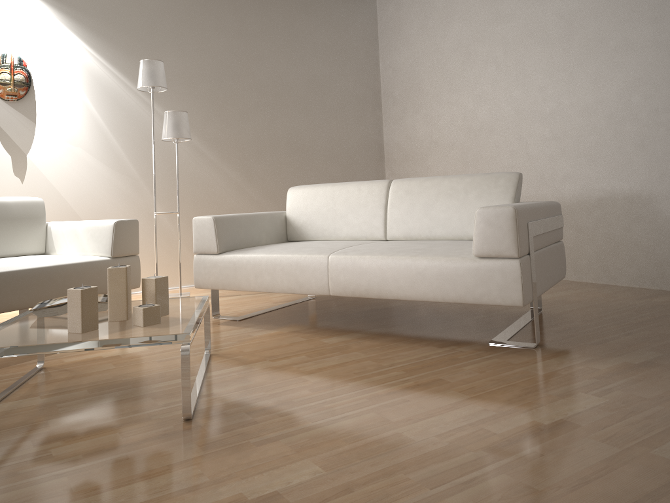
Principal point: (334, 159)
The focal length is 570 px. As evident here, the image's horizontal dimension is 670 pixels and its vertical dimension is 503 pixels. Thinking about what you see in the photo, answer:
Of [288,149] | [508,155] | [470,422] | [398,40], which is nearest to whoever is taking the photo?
[470,422]

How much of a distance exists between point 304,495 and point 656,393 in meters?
1.16

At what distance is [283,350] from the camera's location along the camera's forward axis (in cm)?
245

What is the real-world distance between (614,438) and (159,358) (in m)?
1.74

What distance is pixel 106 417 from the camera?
1.75m

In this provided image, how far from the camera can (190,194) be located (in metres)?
4.64

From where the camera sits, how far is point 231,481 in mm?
1311

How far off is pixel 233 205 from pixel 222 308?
142cm

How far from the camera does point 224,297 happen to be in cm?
398

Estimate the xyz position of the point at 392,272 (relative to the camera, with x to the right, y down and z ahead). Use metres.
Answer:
(0.25, 0.49, 2.49)

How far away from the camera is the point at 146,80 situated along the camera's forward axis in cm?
393

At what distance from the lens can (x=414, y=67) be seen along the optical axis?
5391mm

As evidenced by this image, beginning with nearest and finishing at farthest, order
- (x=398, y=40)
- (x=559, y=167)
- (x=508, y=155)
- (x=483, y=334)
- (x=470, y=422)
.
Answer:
1. (x=470, y=422)
2. (x=483, y=334)
3. (x=559, y=167)
4. (x=508, y=155)
5. (x=398, y=40)

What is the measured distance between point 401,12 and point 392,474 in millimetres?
4786

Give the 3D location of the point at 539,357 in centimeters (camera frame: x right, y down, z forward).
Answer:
(78, 75, 218)

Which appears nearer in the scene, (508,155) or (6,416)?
(6,416)

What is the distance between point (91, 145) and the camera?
168 inches

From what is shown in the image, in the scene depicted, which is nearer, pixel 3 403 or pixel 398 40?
pixel 3 403

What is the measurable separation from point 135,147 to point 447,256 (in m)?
2.92

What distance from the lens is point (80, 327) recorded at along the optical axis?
5.88ft

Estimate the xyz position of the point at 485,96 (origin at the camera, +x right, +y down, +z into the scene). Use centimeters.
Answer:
(123, -51, 466)

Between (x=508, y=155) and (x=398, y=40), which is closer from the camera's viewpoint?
(x=508, y=155)

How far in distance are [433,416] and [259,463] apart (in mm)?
528
